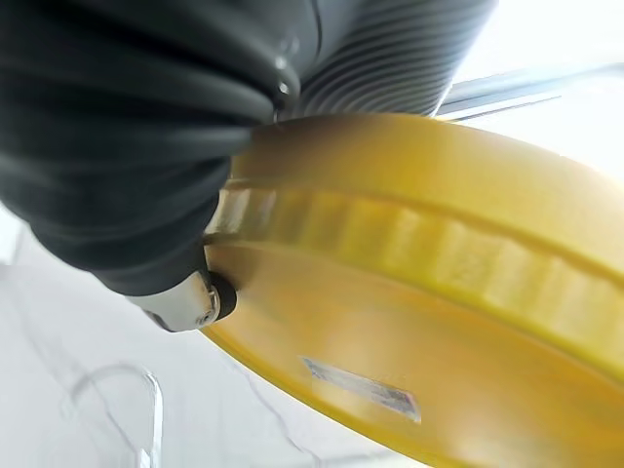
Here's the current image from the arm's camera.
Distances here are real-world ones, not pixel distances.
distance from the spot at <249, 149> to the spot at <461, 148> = 52 millimeters
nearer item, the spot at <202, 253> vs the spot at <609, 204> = the spot at <609, 204>
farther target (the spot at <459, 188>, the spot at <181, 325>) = the spot at <181, 325>
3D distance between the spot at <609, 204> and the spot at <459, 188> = 29 millimeters
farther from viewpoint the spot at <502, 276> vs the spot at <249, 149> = the spot at <249, 149>
